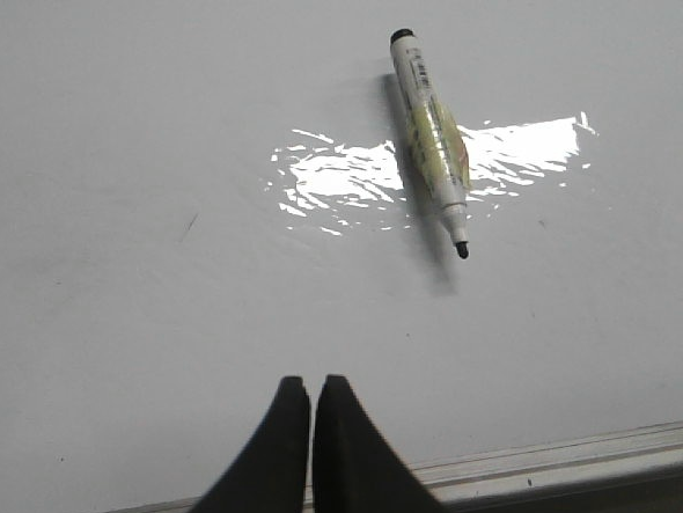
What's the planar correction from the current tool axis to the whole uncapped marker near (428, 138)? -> You'd move 61 mm to the right and 26 mm up.
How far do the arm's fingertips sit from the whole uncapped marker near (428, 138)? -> 201 mm, roughly.
